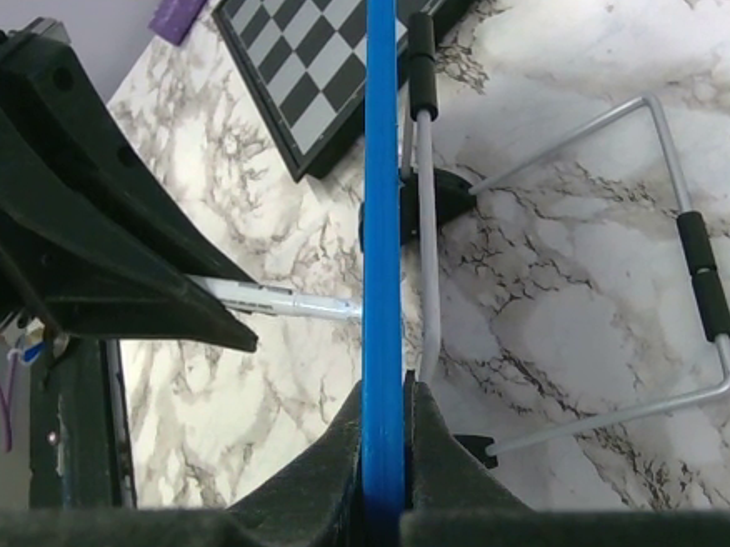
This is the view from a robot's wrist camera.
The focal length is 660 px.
Need to know if the surface at (82,297) is further from the camera than the surface at (392,349). Answer in JSON. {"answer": true}
Say which is nearer to the lens: the surface at (265,489) or the surface at (250,47). Answer in JSON. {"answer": "surface at (265,489)"}
How much farther from the camera is the surface at (587,87) than the surface at (654,454) (millimeters)? Answer in JSON. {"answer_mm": 90}
